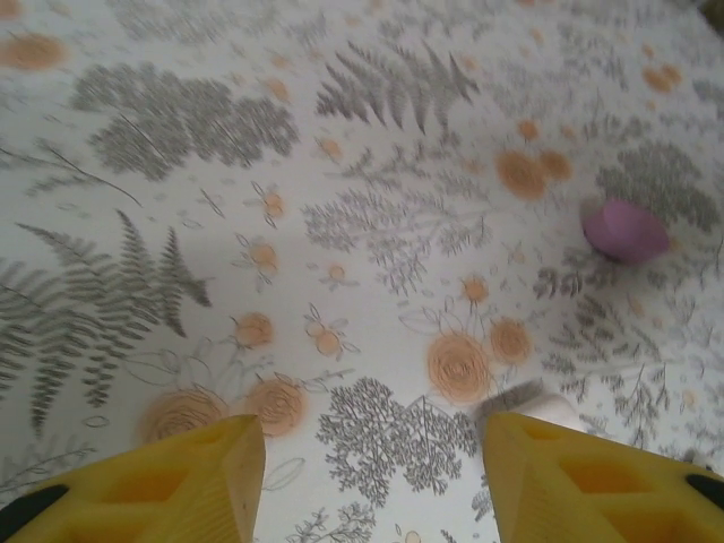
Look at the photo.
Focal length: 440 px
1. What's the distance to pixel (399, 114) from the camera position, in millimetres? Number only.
332
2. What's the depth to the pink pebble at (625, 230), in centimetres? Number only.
32
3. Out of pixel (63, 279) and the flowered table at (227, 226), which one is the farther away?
flowered table at (227, 226)
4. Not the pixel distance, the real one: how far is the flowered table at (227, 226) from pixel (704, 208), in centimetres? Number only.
42
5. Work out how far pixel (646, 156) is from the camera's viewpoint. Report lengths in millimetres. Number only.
413
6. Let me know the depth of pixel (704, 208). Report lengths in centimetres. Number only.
41
